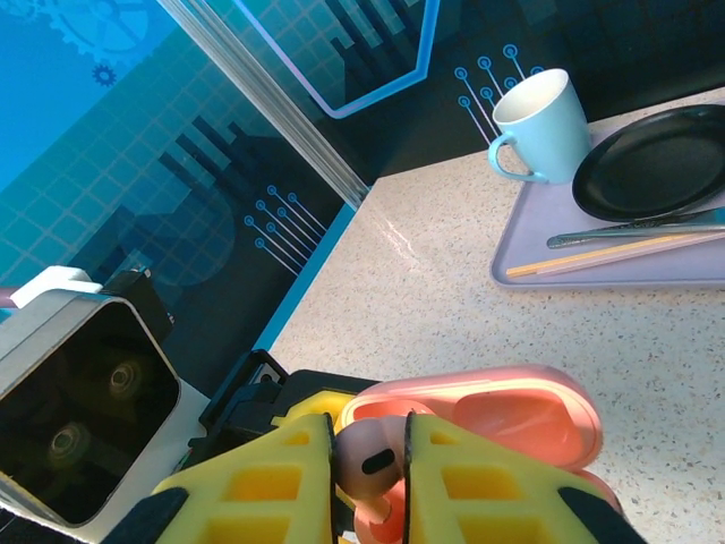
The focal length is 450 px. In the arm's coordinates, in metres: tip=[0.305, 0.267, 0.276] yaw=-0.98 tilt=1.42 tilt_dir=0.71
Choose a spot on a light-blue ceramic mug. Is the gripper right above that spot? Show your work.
Light-blue ceramic mug: pixel (539, 118)
Going straight down, the gripper lands at: (370, 441)
Offset right in the image ≈ 0.101 m
Offset up in the image ≈ 0.395 m
Image right, in the arm's axes = (cos(yaw), sin(yaw)) = (cos(-0.98), sin(-0.98)) = (0.557, -0.830)
Image up, in the arm's axes = (-sin(yaw), cos(yaw)) = (0.830, 0.557)
Move = offset right * image right + offset up * image up = 0.101 * (0.557, -0.830) + 0.395 * (0.830, 0.557) = (0.384, 0.136) m
New position = tip + move = (0.305, 0.267) + (0.384, 0.136) = (0.689, 0.403) m
Length of the move = sqrt(0.384^2 + 0.136^2) = 0.407 m
Lined up (within 0.02 m)? 0.407 >= 0.02, so no
